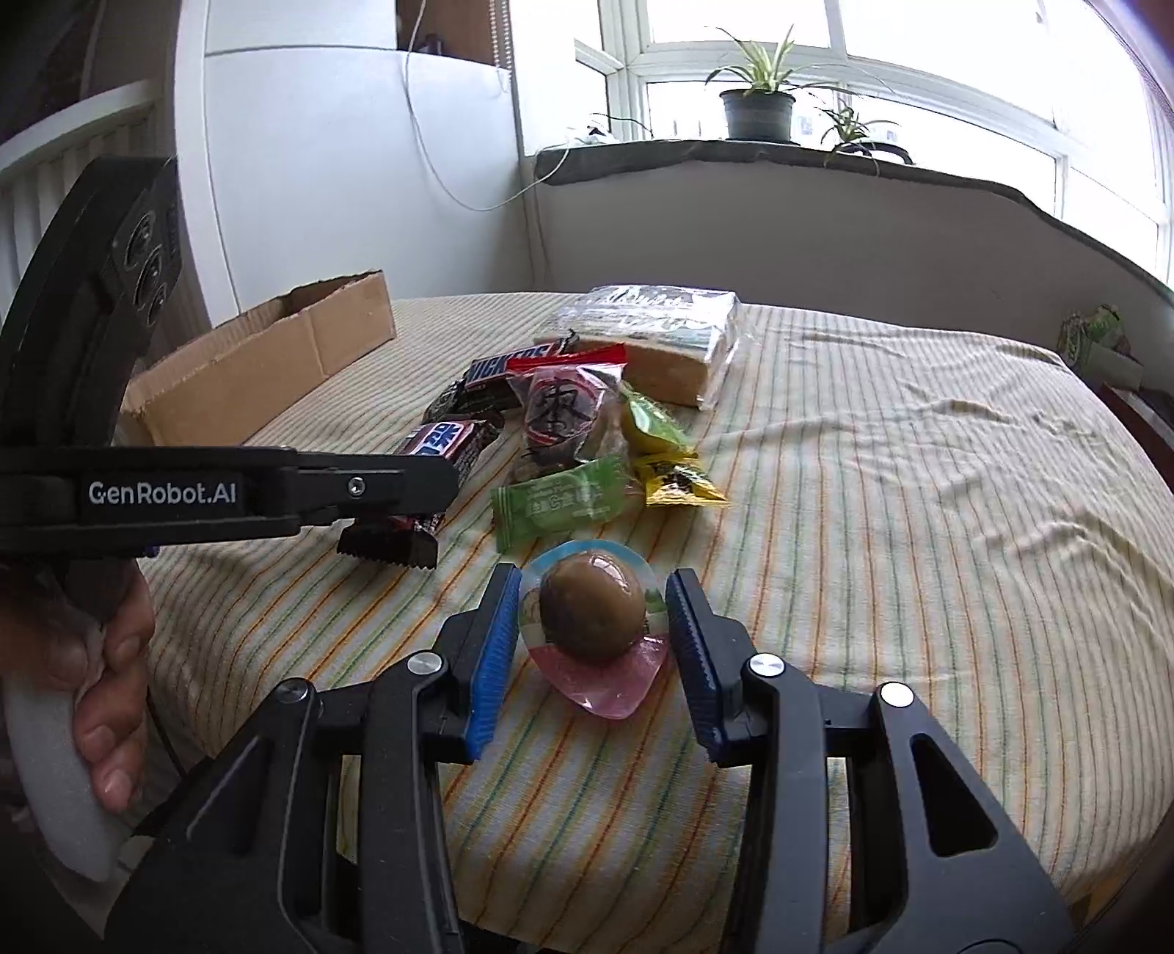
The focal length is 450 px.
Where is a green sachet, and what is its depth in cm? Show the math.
Position in the image: (585, 494)
Edge pixels: (494, 521), (627, 482)
Apparent size = √((627 − 494)² + (521 − 482)²) = 139 px
True size ≈ 4.7 cm
Distance = focal length × true size / apparent size = 450 × 4.7 / 139 = 15.2 cm
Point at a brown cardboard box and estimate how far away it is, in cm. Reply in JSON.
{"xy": [213, 392], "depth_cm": 20.3}
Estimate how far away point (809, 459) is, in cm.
17.6
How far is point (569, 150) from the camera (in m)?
0.687
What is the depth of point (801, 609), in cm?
11.6
